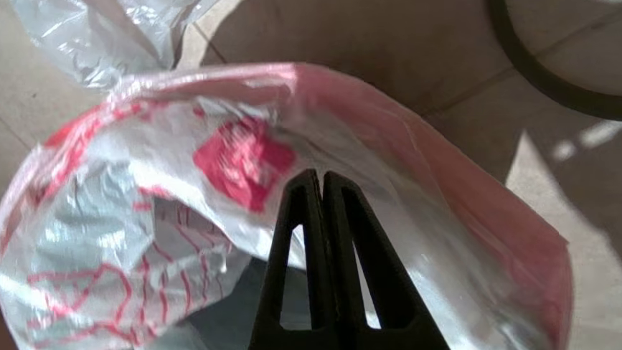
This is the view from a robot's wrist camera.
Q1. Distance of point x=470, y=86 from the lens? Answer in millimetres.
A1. 394 mm

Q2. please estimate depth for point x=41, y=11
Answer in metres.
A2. 0.348 m

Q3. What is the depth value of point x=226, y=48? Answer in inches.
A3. 16.9 in

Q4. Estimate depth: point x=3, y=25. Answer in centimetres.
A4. 49.3 cm

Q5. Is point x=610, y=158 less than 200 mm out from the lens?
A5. No

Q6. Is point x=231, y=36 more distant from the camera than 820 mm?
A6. No

